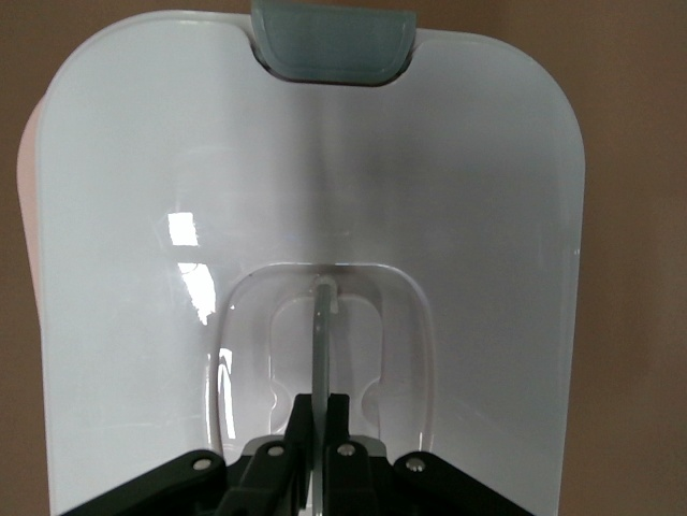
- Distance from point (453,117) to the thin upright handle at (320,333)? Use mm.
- Somewhere around 109 mm.
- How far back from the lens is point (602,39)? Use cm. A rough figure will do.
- Depth: 32 cm.
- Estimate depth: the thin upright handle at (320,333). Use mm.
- The thin upright handle at (320,333) sits about 171 mm away.
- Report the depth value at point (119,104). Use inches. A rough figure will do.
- Roughly 7 in.
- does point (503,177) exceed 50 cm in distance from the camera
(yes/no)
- No.
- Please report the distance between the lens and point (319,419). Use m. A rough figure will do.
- I'd say 0.15 m.
